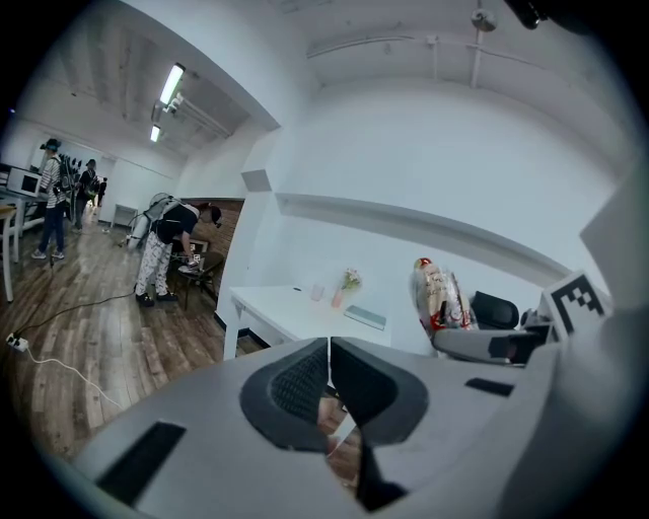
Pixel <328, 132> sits 1120 mm from the camera.
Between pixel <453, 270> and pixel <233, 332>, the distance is 1346 mm.
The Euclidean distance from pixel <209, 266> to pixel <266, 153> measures 1426 mm.
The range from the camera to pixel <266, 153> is 1162 mm.
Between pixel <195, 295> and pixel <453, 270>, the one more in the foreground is pixel <453, 270>.
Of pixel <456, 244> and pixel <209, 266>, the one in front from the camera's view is pixel <456, 244>.
